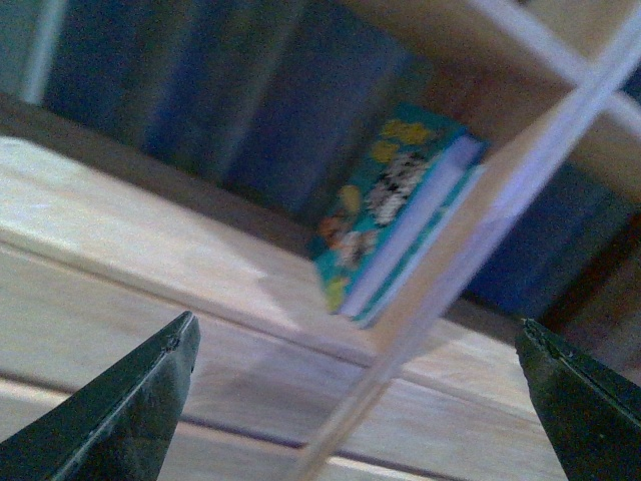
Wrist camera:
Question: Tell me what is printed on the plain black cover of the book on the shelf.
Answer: The cover isn't plain black; it's a colorful teal.

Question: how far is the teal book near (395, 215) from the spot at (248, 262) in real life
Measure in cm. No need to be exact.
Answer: They're about 18 centimetres apart.

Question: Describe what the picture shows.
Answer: A blurry, tilted view of a wooden shelf holding colorful teal books, with two dark gripper fingers at the bottom corners.

